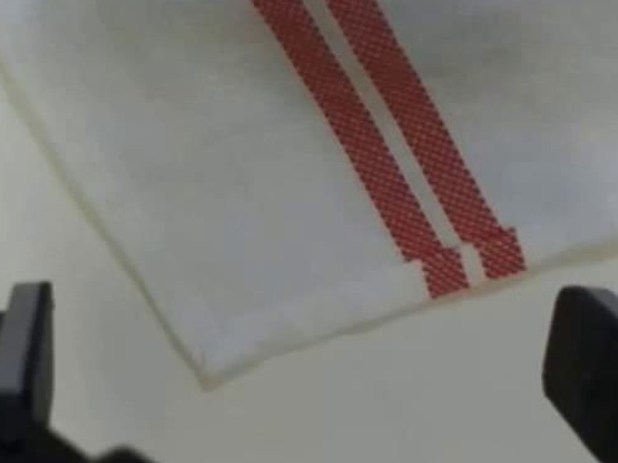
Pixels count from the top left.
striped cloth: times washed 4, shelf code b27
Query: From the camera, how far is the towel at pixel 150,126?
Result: 238mm
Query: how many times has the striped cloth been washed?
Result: it has been washed 4 times.
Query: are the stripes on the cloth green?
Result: no, the stripes on the cloth are red.
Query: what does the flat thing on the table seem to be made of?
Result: it seems to be made of woven fabric, maybe cotton or linen.
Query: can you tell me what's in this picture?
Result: a white cloth with two red stripes lies flat on a pale surface, with dark gripper parts at the left and right edges.
